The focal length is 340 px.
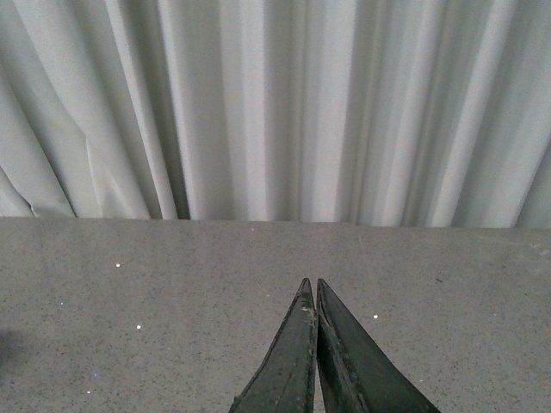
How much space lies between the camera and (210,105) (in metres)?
0.598

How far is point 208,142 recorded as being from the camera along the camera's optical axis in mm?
628

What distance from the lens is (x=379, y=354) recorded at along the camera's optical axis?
7.0cm

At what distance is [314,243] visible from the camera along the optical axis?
61.7cm

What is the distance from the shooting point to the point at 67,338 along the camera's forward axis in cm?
43.6

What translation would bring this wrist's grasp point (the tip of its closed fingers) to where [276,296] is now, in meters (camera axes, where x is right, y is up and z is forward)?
(-0.007, -0.102, 0.398)

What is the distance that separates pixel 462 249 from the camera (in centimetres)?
59.6

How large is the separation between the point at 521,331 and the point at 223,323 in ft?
1.275

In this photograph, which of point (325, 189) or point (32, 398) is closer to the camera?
point (32, 398)

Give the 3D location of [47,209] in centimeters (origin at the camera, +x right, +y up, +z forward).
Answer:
(-45.8, 0.2, 68.2)

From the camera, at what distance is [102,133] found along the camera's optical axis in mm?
587

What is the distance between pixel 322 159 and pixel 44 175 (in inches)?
20.71

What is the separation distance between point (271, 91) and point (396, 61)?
0.207 m

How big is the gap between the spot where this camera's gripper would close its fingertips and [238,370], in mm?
341

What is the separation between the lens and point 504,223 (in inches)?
26.01

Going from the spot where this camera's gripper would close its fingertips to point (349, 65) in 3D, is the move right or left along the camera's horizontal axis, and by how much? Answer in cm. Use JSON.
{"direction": "right", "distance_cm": 10.6}

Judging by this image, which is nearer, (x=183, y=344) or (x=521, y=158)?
(x=183, y=344)

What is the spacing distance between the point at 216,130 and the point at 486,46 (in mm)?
448

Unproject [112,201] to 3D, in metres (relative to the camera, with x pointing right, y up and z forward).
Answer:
(-0.326, 0.018, 0.681)

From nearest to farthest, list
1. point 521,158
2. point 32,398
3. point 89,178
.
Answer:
point 32,398, point 521,158, point 89,178

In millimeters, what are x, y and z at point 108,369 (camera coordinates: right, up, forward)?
(-196, -187, 398)

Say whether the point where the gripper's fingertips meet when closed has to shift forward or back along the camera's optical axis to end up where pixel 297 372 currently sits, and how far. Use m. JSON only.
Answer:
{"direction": "back", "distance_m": 0.036}

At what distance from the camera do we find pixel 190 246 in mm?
606

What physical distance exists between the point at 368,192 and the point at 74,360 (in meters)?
0.552

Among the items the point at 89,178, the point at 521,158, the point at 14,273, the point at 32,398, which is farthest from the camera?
the point at 89,178

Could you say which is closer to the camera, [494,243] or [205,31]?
[205,31]

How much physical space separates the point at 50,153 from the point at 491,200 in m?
0.851
